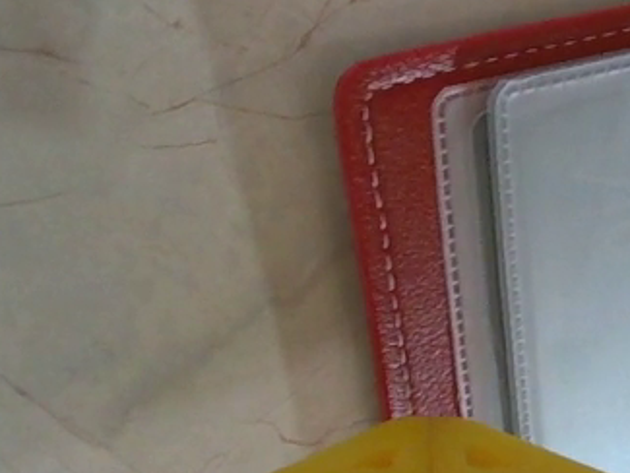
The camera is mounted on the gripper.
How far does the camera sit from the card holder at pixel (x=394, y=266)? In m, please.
Roughly 0.101m
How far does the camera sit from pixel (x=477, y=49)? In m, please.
Roughly 0.093m
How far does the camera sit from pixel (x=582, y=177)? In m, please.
Roughly 0.100m
